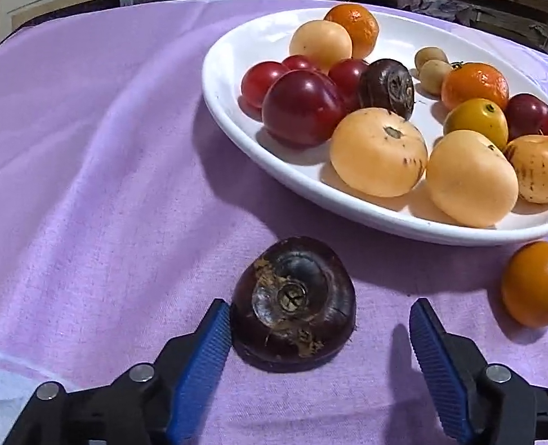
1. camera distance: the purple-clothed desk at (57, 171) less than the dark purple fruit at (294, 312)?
no
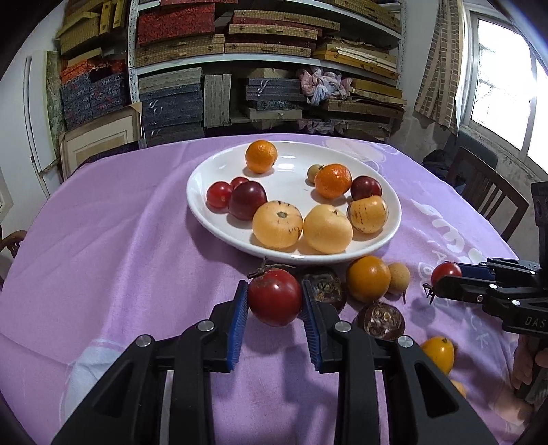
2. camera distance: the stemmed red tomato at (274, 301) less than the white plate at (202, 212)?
yes
